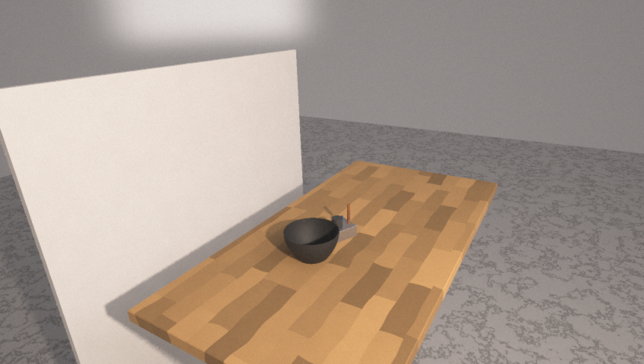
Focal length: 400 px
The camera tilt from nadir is 68°.
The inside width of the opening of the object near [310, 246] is 0.132m.
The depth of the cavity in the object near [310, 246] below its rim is 0.064m.
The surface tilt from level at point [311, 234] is 63°.
